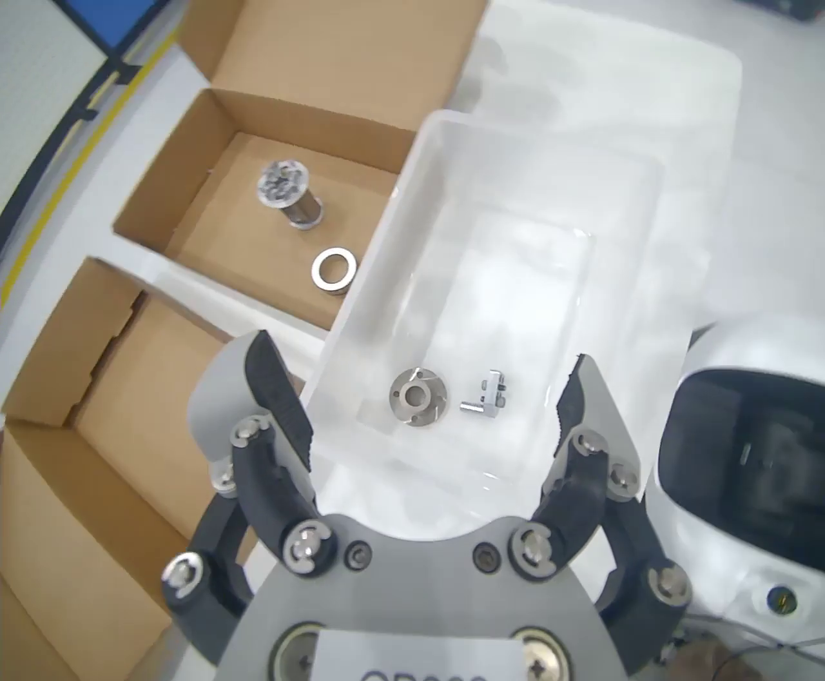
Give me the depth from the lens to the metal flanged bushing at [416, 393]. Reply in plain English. The estimated depth of the metal flanged bushing at [416, 393] from the camera is 29.6 centimetres.
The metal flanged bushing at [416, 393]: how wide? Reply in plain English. Width-wise, the metal flanged bushing at [416, 393] comes in at 5.5 centimetres.
